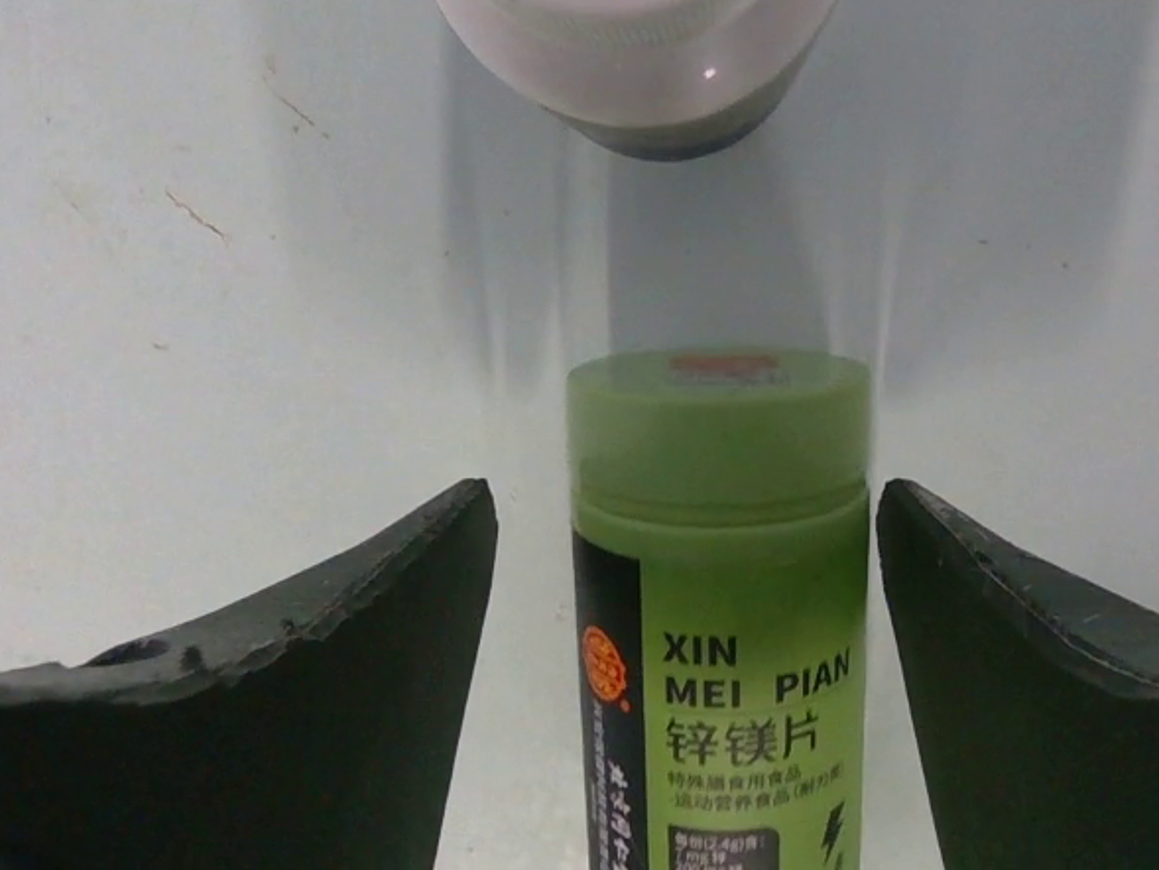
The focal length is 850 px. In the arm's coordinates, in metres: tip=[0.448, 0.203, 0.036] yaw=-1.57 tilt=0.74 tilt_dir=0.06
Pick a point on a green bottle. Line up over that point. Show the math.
Green bottle: at (715, 432)
Going straight down, the gripper lands at: (686, 498)
Offset right in the image ≈ 0.006 m
Offset up in the image ≈ 0.018 m
Image right, in the arm's axes = (cos(yaw), sin(yaw)) = (cos(-1.57), sin(-1.57)) = (0.001, -1.000)
Image up, in the arm's axes = (-sin(yaw), cos(yaw)) = (1.000, 0.001)
Move = offset right · image right + offset up · image up = 0.006 · (0.001, -1.000) + 0.018 · (1.000, 0.001) = (0.018, -0.006) m
Target = tip + move = (0.448, 0.203) + (0.018, -0.006) = (0.466, 0.197) m
Length of the move = √(0.018² + (-0.006)²) = 0.019 m
Lined up already (within 0.02 m)? 0.019 < 0.02, so yes
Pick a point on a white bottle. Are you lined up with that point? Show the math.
White bottle: at (644, 24)
Going straight down, the gripper lands at: (686, 498)
Offset right in the image ≈ 0.000 m
Offset up in the image ≈ 0.063 m
Image right, in the arm's axes = (cos(yaw), sin(yaw)) = (cos(-1.57), sin(-1.57)) = (0.001, -1.000)
Image up, in the arm's axes = (-sin(yaw), cos(yaw)) = (1.000, 0.001)
Move = offset right · image right + offset up · image up = 0.000 · (0.001, -1.000) + 0.063 · (1.000, 0.001) = (0.063, 0.000) m
Target = tip + move = (0.448, 0.203) + (0.063, 0.000) = (0.511, 0.203) m
Length of the move = √(0.063² + 0.000²) = 0.063 m
Lined up (within 0.02 m)? 0.063 ≥ 0.02, so no
